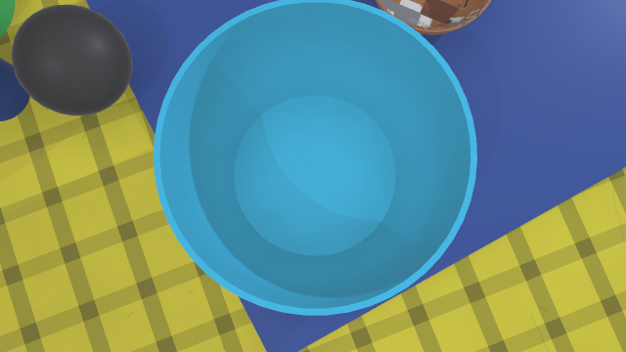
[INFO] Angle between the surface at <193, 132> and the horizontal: 82°
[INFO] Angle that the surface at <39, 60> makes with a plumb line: 69°
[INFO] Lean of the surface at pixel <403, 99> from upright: 15°
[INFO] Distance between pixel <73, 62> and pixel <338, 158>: 16.7 centimetres
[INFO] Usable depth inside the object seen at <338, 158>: 9.3 centimetres
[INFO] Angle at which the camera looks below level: 83°
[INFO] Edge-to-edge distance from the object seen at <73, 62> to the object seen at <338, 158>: 5.8 centimetres
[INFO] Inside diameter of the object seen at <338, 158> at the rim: 14.6 centimetres
